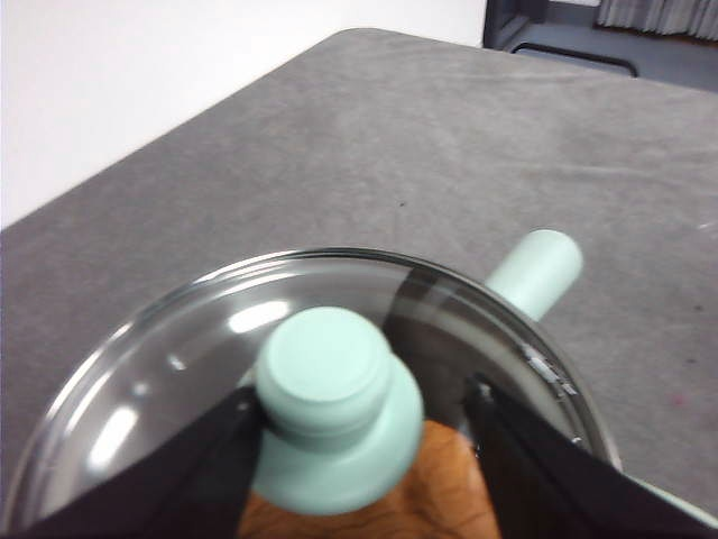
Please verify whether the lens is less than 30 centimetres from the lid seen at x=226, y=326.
Yes.
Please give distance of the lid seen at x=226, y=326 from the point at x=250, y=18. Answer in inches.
22.2 inches.
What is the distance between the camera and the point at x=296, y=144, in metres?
0.547 metres.
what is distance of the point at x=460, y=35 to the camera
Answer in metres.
1.221 metres.
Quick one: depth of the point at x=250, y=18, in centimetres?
62.6 centimetres.
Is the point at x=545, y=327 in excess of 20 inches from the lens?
No.
